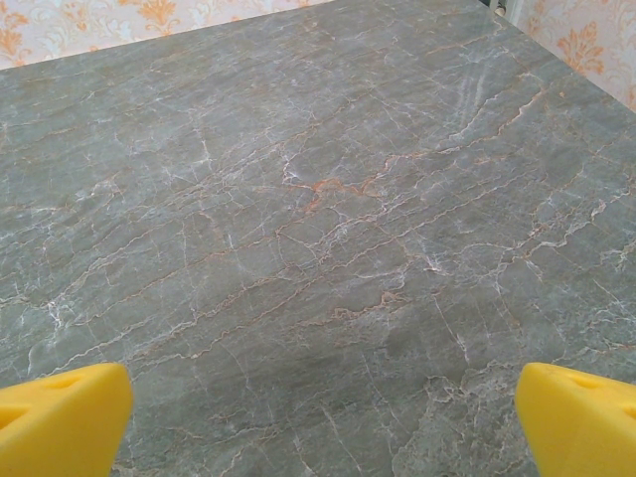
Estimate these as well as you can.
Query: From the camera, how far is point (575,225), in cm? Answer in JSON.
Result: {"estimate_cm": 19.6}
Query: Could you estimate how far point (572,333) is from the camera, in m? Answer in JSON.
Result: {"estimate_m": 0.162}
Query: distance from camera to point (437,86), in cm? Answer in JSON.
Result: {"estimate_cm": 28.4}
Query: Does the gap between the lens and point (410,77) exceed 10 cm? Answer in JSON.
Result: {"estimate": true}
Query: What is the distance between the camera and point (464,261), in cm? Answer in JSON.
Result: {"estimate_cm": 18.9}
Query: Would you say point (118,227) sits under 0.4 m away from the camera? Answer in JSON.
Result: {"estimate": true}
